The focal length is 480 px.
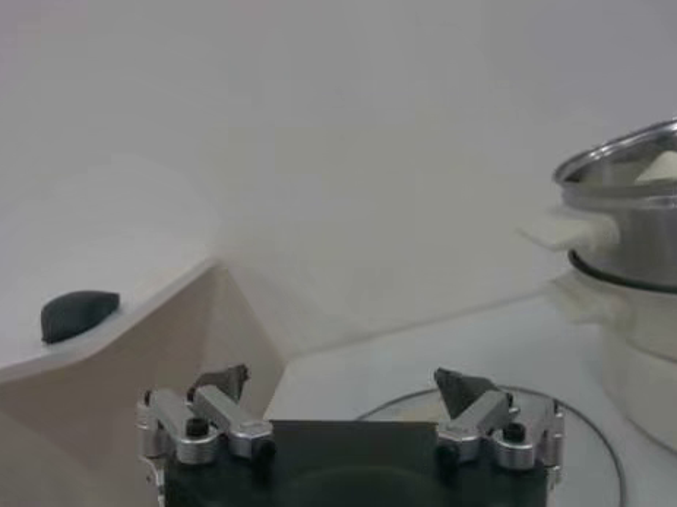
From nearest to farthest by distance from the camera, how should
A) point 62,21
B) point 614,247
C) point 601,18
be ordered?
point 614,247, point 601,18, point 62,21

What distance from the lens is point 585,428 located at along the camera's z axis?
437 millimetres

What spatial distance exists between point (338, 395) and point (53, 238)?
0.562 metres

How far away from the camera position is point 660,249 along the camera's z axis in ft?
1.044

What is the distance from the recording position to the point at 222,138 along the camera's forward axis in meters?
0.725

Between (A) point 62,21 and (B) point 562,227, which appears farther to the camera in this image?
(A) point 62,21

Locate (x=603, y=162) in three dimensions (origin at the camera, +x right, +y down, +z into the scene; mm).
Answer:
(246, -84, 454)

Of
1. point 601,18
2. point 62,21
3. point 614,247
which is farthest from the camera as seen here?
point 62,21

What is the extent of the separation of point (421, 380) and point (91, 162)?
2.001 ft

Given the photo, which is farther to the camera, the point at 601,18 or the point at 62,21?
the point at 62,21

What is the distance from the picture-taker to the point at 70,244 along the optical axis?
807 millimetres

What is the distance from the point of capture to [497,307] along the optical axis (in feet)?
2.378

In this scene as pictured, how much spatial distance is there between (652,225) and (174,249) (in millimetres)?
666

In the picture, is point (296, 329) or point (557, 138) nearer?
point (557, 138)

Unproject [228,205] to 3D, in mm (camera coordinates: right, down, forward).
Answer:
(-173, -76, 753)

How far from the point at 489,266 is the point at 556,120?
0.221m

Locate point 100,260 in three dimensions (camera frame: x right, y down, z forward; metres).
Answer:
(-0.408, 0.013, 0.807)

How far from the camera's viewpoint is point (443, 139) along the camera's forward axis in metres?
0.685

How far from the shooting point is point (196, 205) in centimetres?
76.0

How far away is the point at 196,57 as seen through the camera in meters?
0.698

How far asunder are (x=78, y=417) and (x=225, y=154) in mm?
595

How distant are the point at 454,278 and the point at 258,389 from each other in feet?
1.257

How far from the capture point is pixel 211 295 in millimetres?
798
